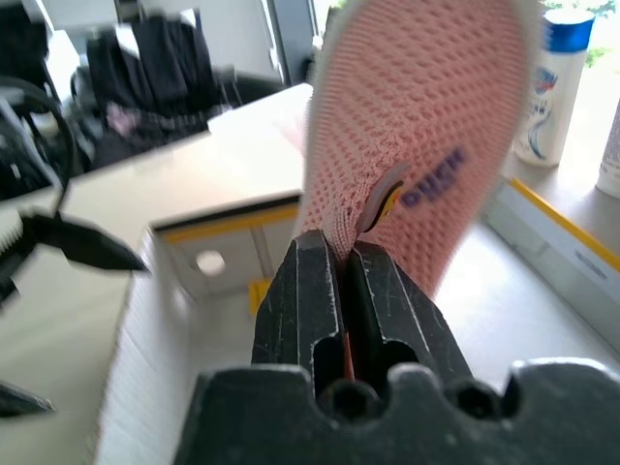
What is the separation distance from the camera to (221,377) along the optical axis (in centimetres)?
6.0

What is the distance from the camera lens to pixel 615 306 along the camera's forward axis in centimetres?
22.6

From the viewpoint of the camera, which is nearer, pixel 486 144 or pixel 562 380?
pixel 562 380

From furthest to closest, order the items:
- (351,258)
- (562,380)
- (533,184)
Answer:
(533,184) → (351,258) → (562,380)

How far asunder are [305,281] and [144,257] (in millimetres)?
199

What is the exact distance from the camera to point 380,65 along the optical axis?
100 millimetres

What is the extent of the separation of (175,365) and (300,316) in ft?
0.693

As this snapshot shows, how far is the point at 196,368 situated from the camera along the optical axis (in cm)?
25.5

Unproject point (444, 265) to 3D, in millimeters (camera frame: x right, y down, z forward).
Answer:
(43, 10, 118)

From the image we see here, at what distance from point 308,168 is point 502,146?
58mm

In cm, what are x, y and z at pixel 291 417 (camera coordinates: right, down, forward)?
(-0.2, 2.6, 5.2)

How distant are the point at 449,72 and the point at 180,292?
244 millimetres

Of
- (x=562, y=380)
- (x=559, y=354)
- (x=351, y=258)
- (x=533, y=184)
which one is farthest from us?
(x=533, y=184)

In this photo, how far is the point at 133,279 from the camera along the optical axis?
22.3 cm

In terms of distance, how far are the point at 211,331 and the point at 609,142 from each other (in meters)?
0.334

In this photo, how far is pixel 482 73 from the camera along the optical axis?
0.342ft

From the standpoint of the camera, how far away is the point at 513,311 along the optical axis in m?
0.248

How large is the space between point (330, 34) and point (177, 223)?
193mm

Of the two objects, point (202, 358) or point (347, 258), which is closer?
point (347, 258)

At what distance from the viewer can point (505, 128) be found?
0.363ft

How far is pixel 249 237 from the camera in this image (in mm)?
279

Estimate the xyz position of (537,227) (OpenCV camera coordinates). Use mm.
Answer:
(172, -4, 280)

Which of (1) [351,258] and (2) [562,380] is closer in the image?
(2) [562,380]
